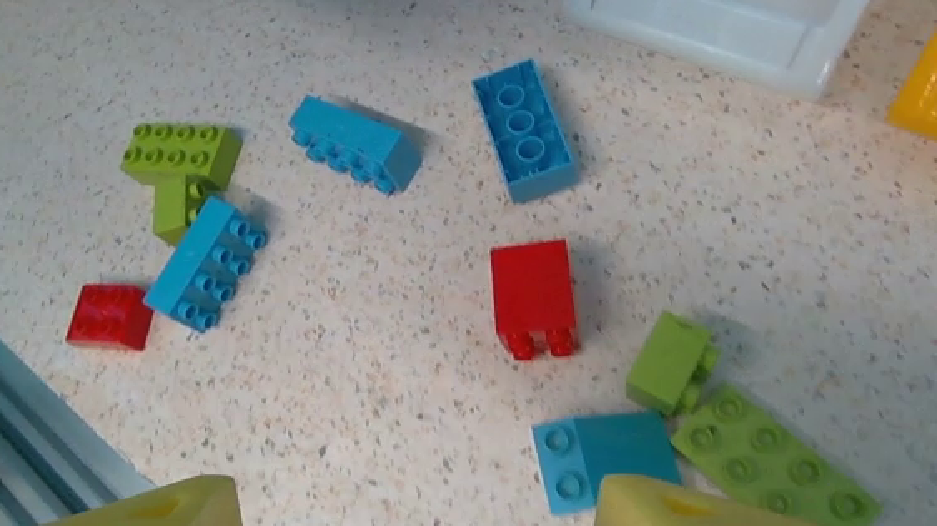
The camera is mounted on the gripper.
I'm curious, is the loose red brick near (x=535, y=295) narrower than 0.02 metres? no
When the loose blue brick near (x=526, y=130) is moved to the loose red brick near (x=535, y=295), is the motion up or down in the image? down
